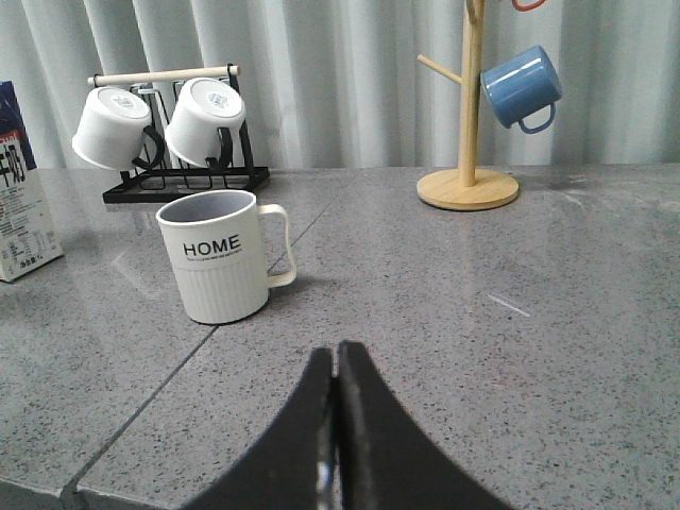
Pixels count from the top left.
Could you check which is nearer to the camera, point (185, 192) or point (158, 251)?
It looks like point (158, 251) is nearer.

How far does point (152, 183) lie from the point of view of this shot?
Its depth is about 85.7cm.

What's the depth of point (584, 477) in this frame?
Somewhere near 27.8cm.

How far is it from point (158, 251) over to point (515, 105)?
Approximately 43.7cm.

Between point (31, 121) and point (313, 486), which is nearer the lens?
Pretty sure it's point (313, 486).

